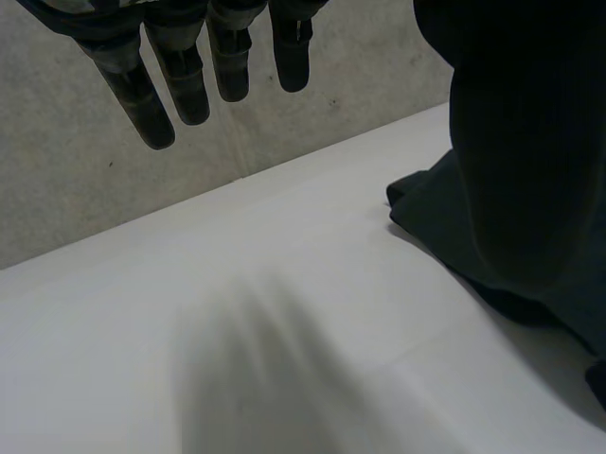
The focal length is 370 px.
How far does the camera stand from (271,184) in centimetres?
63.3

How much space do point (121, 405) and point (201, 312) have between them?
0.105m

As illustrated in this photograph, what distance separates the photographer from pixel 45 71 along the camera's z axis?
0.537 metres

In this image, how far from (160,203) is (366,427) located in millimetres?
546

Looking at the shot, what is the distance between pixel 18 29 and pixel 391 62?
2.050ft

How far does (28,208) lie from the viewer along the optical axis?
1.896ft

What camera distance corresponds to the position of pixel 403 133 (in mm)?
715

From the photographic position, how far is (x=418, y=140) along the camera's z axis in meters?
0.663

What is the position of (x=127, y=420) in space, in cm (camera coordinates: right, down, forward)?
(-12.6, 13.6, 26.2)

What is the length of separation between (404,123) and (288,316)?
58.2 centimetres

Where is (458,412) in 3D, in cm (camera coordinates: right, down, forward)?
(9.0, 10.6, 21.3)

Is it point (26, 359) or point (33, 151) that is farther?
point (33, 151)

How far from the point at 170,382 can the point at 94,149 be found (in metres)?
0.455

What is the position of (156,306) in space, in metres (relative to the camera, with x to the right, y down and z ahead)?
(-0.154, 0.081, 0.389)

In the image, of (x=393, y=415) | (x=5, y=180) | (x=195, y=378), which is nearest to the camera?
(x=393, y=415)

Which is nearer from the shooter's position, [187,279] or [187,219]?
[187,279]

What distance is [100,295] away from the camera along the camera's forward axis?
1.424ft

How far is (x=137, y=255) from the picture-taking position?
0.510 meters

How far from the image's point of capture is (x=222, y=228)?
52.8cm

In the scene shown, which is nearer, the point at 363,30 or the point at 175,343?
the point at 175,343

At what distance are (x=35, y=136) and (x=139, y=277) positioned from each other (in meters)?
0.301

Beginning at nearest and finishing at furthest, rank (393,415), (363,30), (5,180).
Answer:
(393,415) → (5,180) → (363,30)

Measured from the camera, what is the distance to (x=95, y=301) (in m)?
0.426
